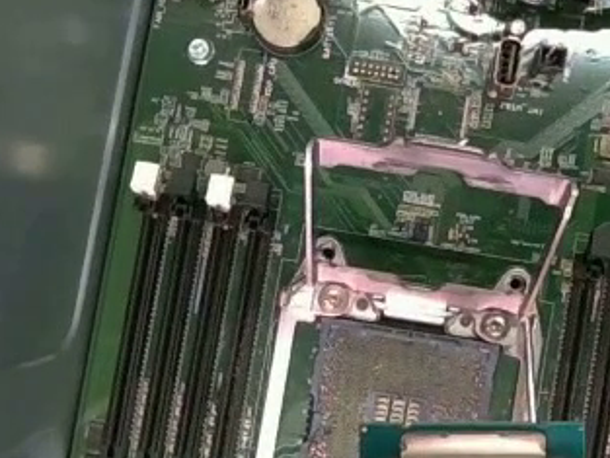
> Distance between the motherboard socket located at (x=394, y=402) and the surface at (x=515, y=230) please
About 6 cm.
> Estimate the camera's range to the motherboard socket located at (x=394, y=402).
About 22 cm.
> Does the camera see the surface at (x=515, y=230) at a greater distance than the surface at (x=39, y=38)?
Yep.
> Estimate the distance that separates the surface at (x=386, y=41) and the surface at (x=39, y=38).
About 9 cm.
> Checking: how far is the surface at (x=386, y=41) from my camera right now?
About 23 cm.
